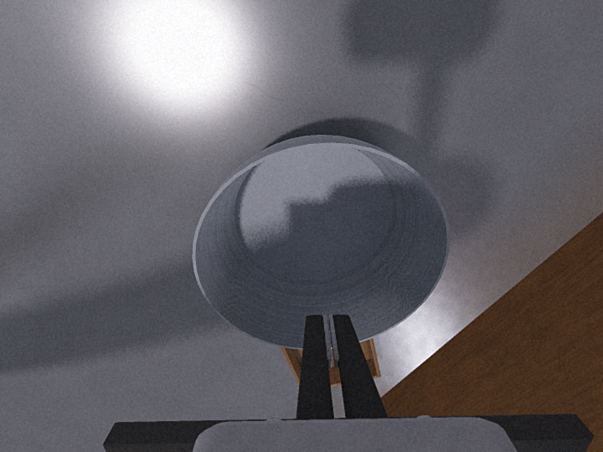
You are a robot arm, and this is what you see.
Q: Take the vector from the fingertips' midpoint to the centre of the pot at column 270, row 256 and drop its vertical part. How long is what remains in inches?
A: 0.2
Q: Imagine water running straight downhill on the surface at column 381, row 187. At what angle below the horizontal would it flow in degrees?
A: 0
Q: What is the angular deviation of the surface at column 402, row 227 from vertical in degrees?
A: 19
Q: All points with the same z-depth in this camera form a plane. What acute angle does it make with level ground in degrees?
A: 31
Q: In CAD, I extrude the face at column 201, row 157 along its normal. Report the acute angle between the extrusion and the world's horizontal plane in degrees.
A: 90
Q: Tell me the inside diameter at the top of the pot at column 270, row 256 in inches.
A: 5.1
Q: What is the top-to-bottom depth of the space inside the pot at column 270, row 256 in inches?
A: 2.1
